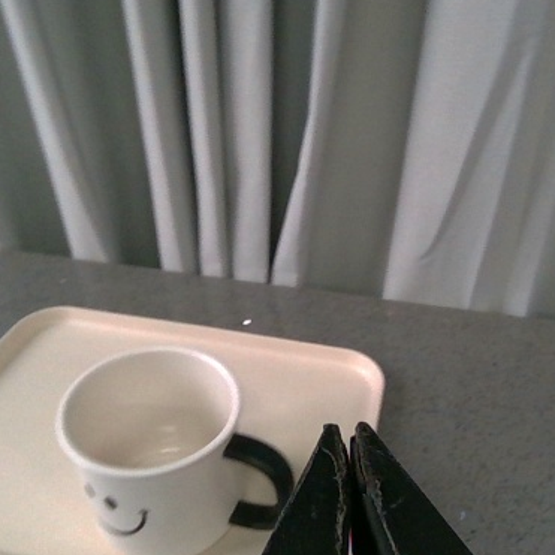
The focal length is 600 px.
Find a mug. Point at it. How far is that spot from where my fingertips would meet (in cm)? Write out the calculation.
Where the fingertips would meet: at (346, 441), depth: about 10.0 cm
Mug: at (147, 421), depth: about 36.1 cm
Forward = object depth - fingertip depth = 36.1 - 10.0 = 26.1 cm
Right of the fingertips: about -10.0 cm
Down from the fingertips: about 4.6 cm
Straight-line distance = sqrt(forward^2 + right^2 + down^2) = sqrt(26.1^2 + (-10.0)^2 + 4.6^2) = 28.3 cm
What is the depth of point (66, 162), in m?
0.54
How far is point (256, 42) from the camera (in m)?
0.43
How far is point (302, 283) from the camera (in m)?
0.57
